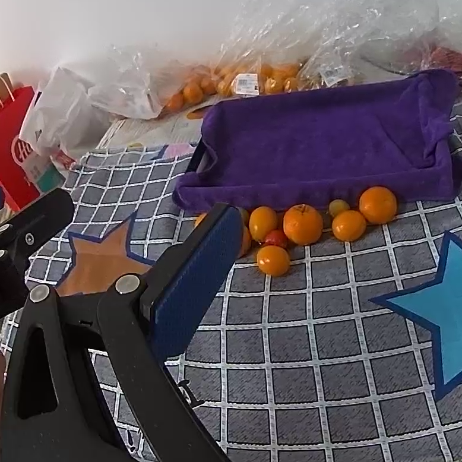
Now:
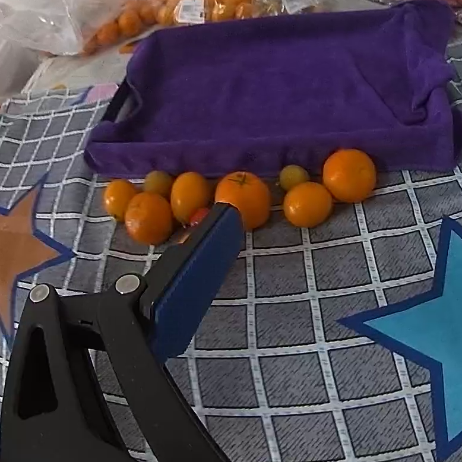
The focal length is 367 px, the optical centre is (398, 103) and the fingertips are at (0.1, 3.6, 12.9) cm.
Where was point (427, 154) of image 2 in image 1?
[433, 189]
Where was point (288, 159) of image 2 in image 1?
[334, 195]
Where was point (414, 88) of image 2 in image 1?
[425, 141]
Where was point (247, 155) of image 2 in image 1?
[304, 194]
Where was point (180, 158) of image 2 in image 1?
[254, 197]
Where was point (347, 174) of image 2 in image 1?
[375, 204]
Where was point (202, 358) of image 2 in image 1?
[272, 328]
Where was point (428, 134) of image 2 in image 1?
[432, 174]
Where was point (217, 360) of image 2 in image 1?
[284, 328]
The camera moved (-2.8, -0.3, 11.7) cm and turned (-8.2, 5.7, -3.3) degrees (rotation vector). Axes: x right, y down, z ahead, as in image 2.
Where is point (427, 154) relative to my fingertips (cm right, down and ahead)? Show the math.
In image 1: (433, 189)
Lens distortion: small
With the camera's turn undone = (433, 189) rotated by (8.2, -5.7, 3.3) degrees = (393, 136)
Shift in x = 393 - 427 = -34 px
Pixels from centre = 393 - 398 = -5 px
Depth = (focal length * move right - pixels from centre * move ahead) / shift = (367 * (-2.8) - (-5) * 11.7) / (-34) = (-1027.6 - (-58.5)) / (-34) = -969.1 / (-34) = 28.5 cm
Right of the camera = (x - centre x) * depth / focal length = (427 - 398) * 28.5 / 367 = 2.3 cm
Down from the camera = (y - centre y) * depth / focal length = (154 - 103) * 28.5 / 367 = 4.0 cm
From the fingertips = (right, down, depth) - fingertips = (2.3, 4.0, 28.5) - (0.1, 3.6, 12.9) = (2.2, 0.4, 15.6) cm
Would closing now pinch that exact spot? no
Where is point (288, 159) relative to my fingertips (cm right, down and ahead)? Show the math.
In image 1: (334, 195)
Lens distortion: too large to triangulate
Depth by eye ≈ 27.0 cm
Right of the camera ≈ -8.5 cm
Down from the camera ≈ 4.3 cm
From the fingertips = (right, down, depth) - fingertips = (-8.5, 4.3, 27.0) - (0.1, 3.6, 12.9) = (-8.6, 0.7, 14.1) cm
Would closing now pinch that exact spot? no
